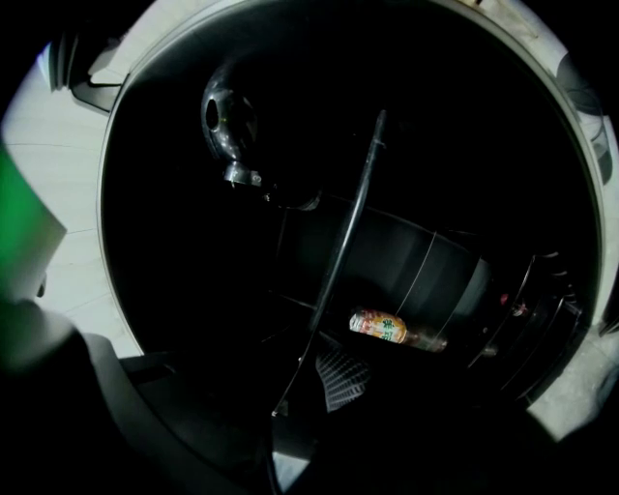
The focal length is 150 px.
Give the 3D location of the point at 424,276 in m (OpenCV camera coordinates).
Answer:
(0.214, 0.052, 0.233)

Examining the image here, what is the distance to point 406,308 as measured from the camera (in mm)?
261

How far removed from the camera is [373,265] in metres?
0.261

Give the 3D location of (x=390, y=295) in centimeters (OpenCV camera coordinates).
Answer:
(15.9, 9.2, 26.4)

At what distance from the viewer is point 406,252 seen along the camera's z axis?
240 mm

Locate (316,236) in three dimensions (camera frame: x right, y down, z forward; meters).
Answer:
(0.011, -0.024, 0.269)

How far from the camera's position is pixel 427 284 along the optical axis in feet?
0.776

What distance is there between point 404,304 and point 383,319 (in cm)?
6.4

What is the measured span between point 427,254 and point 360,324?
0.180 meters

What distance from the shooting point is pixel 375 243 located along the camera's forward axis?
25.4cm

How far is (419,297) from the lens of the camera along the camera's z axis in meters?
0.251

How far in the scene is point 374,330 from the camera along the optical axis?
0.232 metres

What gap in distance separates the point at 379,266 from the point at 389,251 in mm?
33

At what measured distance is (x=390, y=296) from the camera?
264 mm

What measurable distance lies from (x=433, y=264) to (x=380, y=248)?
11.4 centimetres

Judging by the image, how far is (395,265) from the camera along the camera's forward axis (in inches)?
9.80
